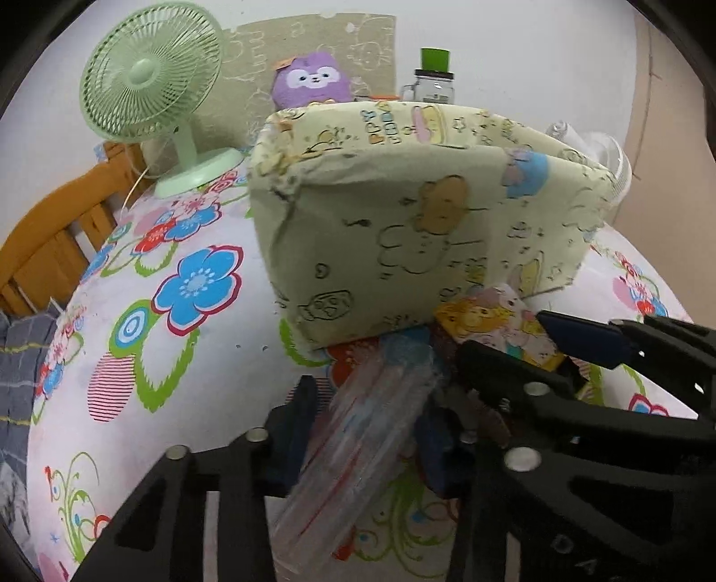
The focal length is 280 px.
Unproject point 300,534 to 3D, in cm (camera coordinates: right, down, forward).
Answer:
(-2.5, 9.1, 8.4)

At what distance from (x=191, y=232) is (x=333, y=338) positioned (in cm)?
21.6

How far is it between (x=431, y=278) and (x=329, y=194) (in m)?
0.059

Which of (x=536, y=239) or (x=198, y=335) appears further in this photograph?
(x=198, y=335)

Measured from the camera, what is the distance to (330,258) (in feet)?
0.297

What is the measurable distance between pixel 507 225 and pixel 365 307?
7.1 centimetres

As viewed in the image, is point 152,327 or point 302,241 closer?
point 302,241

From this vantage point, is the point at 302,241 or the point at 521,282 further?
the point at 521,282

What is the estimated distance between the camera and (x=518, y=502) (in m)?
0.037

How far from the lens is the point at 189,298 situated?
0.571ft

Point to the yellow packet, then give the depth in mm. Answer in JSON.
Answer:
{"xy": [497, 323], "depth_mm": 115}

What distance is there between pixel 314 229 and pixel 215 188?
333mm

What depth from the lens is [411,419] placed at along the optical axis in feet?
0.381

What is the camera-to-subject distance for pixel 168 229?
0.823ft

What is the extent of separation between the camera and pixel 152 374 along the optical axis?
0.133 meters

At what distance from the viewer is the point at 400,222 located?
0.086 metres

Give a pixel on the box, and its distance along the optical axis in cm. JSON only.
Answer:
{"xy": [425, 224], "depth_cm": 9.0}

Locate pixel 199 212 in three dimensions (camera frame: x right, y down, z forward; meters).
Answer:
(-0.187, -0.116, 0.265)

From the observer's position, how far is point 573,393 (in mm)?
58
